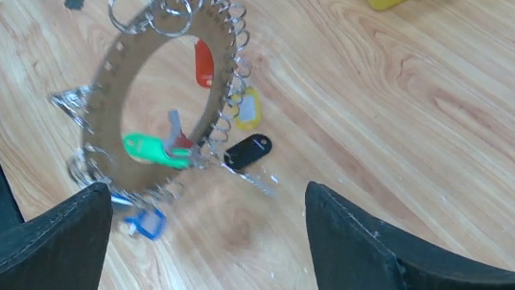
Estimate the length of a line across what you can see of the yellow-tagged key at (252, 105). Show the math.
Real size ≈ 3.9 cm
Edge pixels: (244, 129), (257, 91)
Apparent size = √((257 - 244)² + (129 - 91)²) = 40 px
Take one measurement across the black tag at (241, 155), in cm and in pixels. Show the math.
Real size ≈ 4.3 cm
Edge pixels: (226, 165), (267, 138)
Apparent size = √((267 - 226)² + (165 - 138)²) = 49 px
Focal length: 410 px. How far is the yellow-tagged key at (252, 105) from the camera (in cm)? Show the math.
Depth = focal length · real size / apparent size = 410 · 3.9 / 40 = 40.0 cm
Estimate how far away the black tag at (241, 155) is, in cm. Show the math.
Depth = focal length · real size / apparent size = 410 · 4.3 / 49 = 36.0 cm
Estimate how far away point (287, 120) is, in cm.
37.0
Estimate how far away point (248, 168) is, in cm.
36.0
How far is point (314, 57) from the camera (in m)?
0.390
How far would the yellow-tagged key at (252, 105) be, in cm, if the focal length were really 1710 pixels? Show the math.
Depth = focal length · real size / apparent size = 1710 · 3.9 / 40 = 166.7 cm
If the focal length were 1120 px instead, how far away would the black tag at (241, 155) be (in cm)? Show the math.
Depth = focal length · real size / apparent size = 1120 · 4.3 / 49 = 98.3 cm
